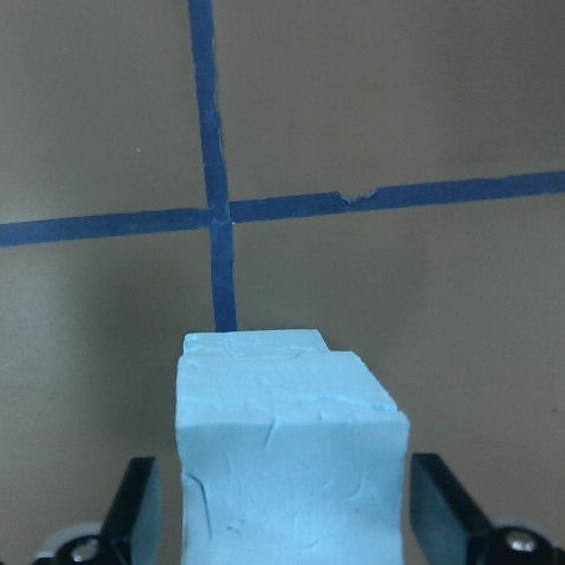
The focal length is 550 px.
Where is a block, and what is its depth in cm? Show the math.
Location: (292, 436)
Endpoints: (178, 447), (405, 447)
Size in the image = 405 - 178 = 227 px
Actual size ≈ 5.9 cm
Distance from the camera = focal length · actual size / size in the image = 550 · 5.9 / 227 = 14.3 cm
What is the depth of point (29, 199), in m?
0.243
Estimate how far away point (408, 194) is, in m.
0.247
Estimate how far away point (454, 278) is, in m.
0.253
